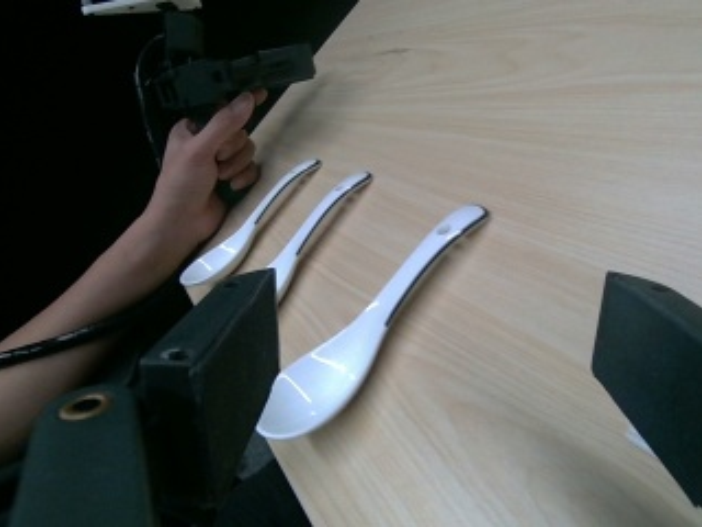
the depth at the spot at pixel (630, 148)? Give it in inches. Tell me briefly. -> About 6.9 inches from the camera.
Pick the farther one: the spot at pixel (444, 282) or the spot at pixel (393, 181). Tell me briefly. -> The spot at pixel (393, 181) sits farther back.
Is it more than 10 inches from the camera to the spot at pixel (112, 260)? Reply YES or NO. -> YES
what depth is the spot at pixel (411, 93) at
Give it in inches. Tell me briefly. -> It's about 13.0 inches away.
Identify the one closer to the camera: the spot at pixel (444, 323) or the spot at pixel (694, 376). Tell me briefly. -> Going with the spot at pixel (694, 376).
